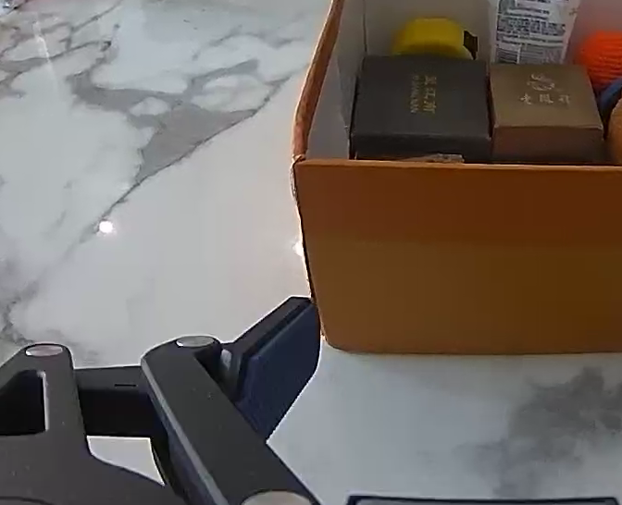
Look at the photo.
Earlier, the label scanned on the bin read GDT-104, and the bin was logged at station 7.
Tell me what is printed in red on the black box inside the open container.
The printing is gold, not red.
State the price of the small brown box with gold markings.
Can't tell from a photo.
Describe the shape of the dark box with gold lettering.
It is a rectangular block with flat faces and straight edges.
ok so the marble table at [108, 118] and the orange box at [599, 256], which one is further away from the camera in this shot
the marble table
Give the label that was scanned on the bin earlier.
The label scanned on the bin was GDT-104.
